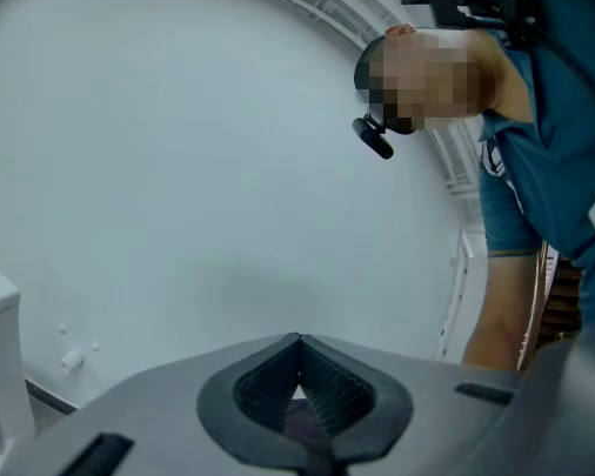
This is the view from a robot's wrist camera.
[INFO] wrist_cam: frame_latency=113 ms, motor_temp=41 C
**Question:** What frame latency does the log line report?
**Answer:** 113 ms

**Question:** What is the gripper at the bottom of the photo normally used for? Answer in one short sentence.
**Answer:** It is used for grasping and holding objects.

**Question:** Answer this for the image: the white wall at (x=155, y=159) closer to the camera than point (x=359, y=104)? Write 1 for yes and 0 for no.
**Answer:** 1

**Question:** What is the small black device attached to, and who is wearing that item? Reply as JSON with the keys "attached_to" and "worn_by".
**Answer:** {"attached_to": "dark headwear", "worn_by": "the person on the right"}

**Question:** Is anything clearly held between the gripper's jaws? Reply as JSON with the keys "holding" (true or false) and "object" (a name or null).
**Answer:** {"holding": false, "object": null}

